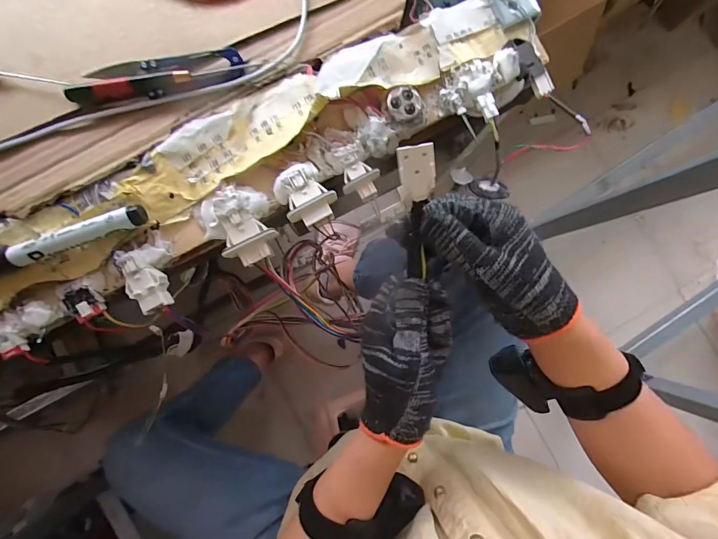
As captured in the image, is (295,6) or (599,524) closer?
(599,524)

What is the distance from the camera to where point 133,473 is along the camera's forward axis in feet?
1.949

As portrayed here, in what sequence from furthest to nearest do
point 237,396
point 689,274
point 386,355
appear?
point 689,274
point 237,396
point 386,355

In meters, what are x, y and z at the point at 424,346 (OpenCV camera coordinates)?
(0.047, 0.056, 0.261)

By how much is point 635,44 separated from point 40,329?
1563 millimetres

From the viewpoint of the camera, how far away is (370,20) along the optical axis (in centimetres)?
31.0

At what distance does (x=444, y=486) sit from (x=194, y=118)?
37.9 cm

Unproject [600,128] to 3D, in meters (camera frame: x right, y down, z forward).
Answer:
(0.787, -0.460, 1.173)

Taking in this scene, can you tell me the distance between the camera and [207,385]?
2.471 feet

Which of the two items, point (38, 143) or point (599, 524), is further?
point (38, 143)

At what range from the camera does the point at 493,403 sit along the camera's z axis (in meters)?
0.468

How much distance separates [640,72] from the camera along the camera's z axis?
1134mm

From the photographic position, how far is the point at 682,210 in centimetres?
107.8

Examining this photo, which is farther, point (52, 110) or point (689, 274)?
point (689, 274)

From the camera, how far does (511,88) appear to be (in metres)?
0.324

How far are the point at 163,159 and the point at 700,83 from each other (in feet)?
5.297

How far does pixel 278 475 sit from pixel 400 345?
453mm

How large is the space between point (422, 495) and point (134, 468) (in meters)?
0.527

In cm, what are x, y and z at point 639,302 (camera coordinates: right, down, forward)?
(85.2, 9.9, 109.1)

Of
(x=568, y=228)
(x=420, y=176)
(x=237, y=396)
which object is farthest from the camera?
(x=237, y=396)

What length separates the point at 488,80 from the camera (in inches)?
11.72

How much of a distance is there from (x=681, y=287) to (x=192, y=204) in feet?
4.497

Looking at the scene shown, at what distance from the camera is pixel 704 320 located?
112.3 centimetres
